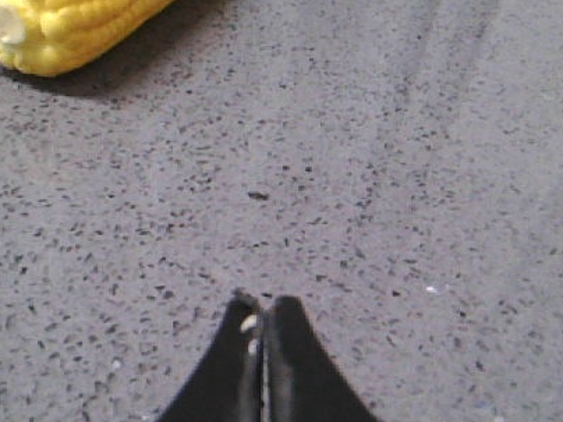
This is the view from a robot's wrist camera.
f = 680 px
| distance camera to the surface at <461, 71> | 289mm |
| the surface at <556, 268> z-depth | 206mm |
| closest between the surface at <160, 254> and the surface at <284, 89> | the surface at <160, 254> |
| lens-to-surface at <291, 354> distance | 96mm |
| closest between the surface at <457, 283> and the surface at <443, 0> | the surface at <457, 283> |
